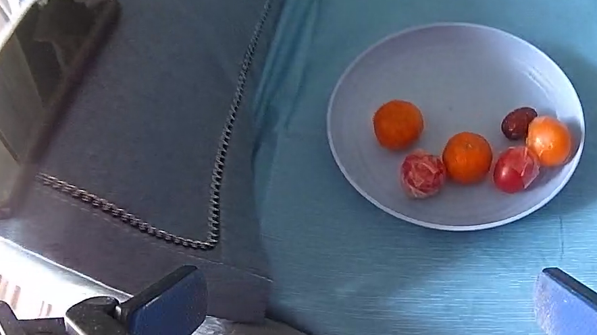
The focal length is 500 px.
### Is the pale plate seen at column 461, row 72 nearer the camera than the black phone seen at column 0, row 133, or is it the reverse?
black phone

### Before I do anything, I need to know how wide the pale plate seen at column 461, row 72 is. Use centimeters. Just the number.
19.6

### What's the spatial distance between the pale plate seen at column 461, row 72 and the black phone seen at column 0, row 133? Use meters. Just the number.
0.349

